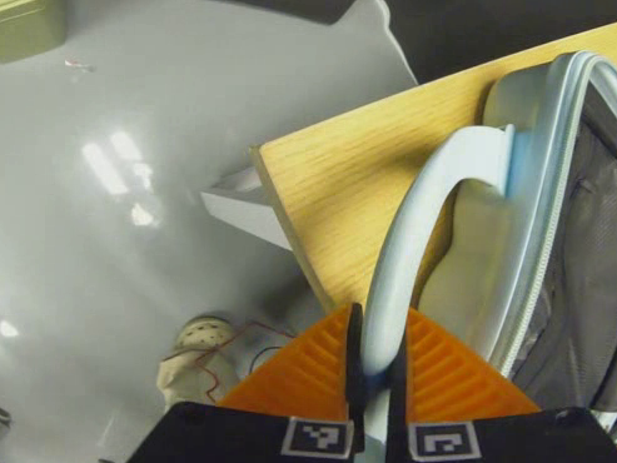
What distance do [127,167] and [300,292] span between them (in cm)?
48.8

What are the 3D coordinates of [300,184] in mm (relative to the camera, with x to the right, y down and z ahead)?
(-3, -21, 158)

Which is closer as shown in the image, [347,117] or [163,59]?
[347,117]

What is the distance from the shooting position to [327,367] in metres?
0.11

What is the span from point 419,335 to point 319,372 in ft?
0.12

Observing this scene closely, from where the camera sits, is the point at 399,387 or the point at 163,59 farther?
the point at 163,59

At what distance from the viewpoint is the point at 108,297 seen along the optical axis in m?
0.75

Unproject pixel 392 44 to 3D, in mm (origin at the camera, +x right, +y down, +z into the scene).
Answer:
(210, -558, 930)

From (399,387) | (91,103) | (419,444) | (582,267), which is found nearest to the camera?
(419,444)

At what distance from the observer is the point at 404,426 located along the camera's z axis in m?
0.08

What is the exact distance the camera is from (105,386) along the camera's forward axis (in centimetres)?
76.1

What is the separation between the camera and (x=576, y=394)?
8.64 inches

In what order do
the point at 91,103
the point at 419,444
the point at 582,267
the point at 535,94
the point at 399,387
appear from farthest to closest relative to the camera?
the point at 91,103 → the point at 582,267 → the point at 535,94 → the point at 399,387 → the point at 419,444

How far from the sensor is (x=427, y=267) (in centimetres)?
18.5

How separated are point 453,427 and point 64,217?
0.81 m

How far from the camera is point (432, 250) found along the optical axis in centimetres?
18.6

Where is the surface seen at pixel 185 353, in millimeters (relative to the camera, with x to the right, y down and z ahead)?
(-241, 272, 720)

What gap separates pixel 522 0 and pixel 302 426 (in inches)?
35.32

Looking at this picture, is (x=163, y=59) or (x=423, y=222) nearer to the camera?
(x=423, y=222)

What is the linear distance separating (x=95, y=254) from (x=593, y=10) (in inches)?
44.18

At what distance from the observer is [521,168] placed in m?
0.14

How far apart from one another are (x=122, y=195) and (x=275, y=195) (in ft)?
2.23

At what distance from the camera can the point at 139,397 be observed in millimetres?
796
